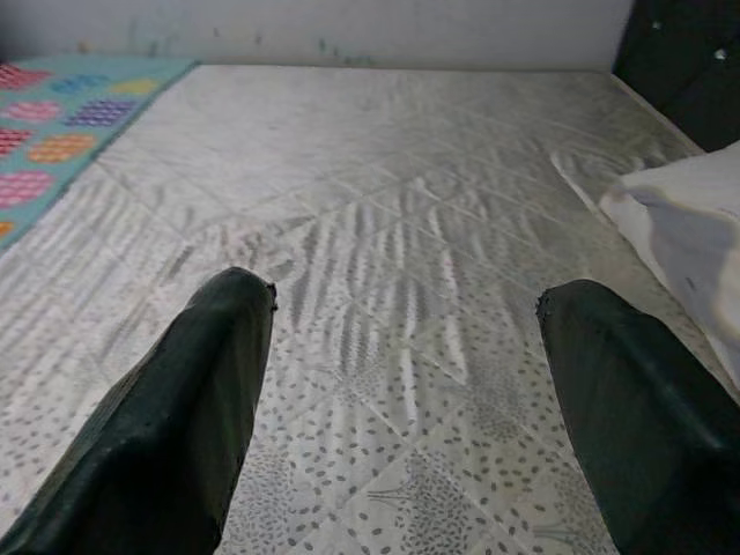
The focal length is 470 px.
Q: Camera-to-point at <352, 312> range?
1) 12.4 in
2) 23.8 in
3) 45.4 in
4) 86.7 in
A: 2)
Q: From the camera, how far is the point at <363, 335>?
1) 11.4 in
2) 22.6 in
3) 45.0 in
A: 2)
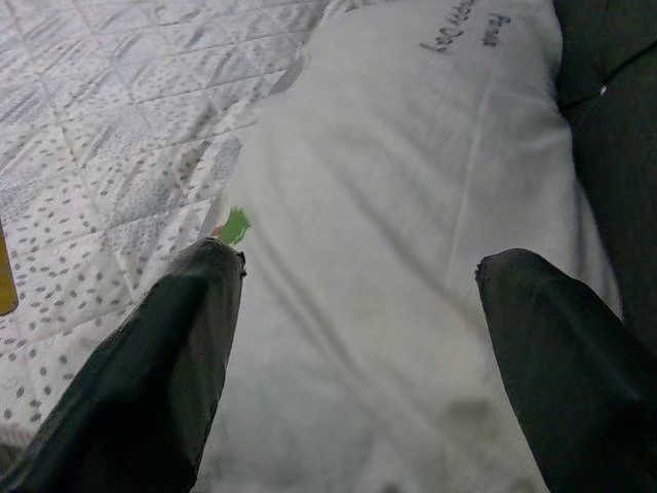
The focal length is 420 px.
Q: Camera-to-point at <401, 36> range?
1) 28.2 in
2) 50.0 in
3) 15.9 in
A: 3)
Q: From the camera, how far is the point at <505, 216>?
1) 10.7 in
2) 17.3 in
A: 1)
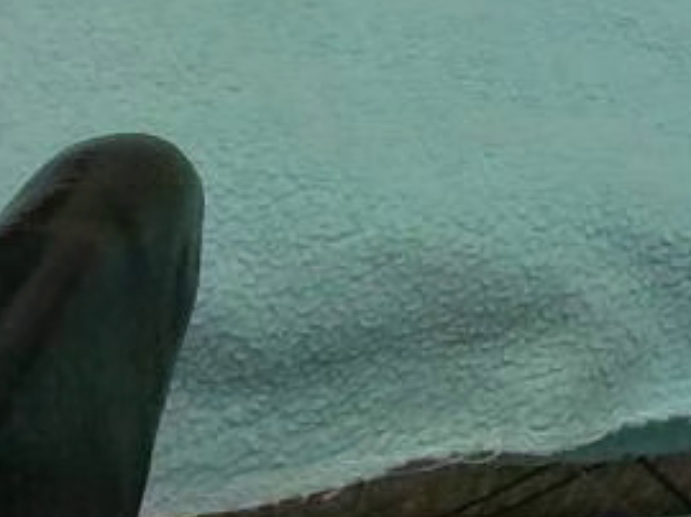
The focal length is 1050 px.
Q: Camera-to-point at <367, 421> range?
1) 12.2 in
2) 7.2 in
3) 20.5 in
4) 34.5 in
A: 2)
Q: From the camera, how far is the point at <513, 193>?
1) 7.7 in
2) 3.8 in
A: 1)
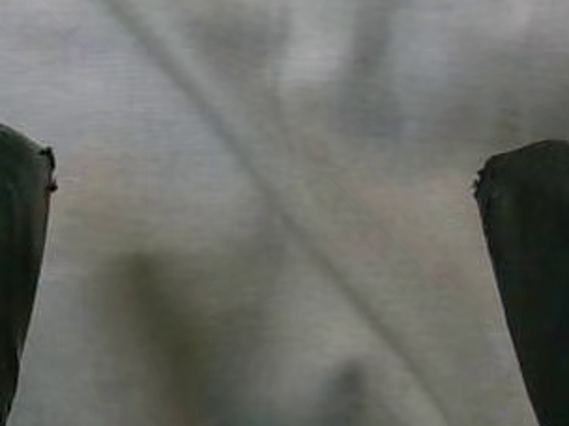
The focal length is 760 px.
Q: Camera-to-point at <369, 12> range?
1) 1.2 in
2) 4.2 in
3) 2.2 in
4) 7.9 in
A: 2)
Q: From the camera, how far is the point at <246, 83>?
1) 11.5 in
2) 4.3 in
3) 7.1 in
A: 2)
